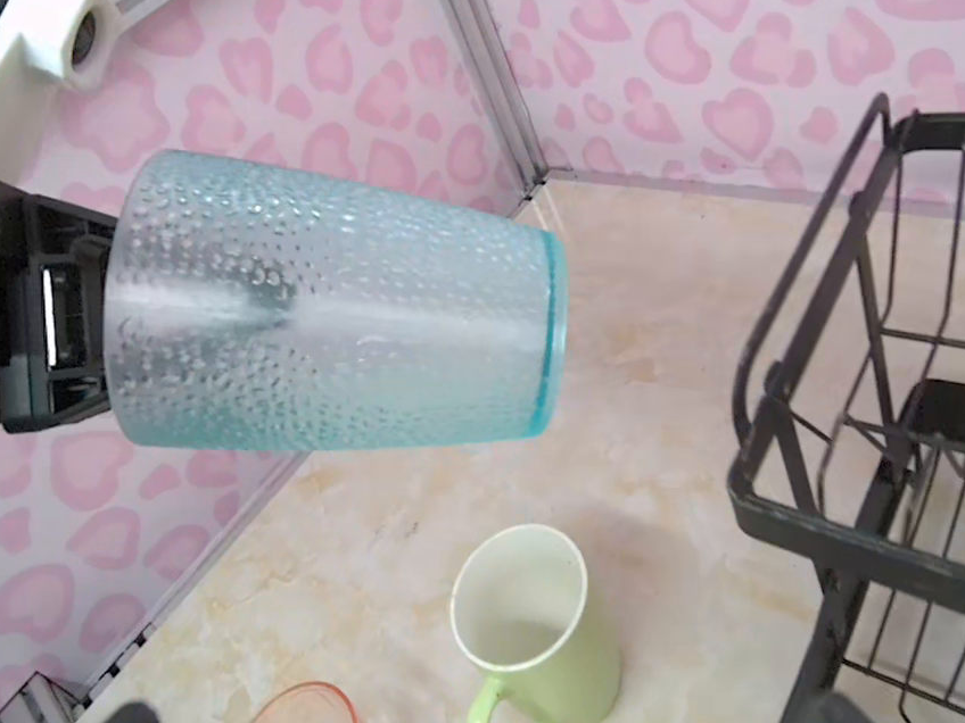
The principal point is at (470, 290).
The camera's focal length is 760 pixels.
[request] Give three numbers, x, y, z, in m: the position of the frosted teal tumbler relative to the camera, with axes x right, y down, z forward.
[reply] (-0.037, 0.002, 0.189)
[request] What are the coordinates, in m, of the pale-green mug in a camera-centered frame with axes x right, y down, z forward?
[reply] (0.036, 0.185, 0.486)
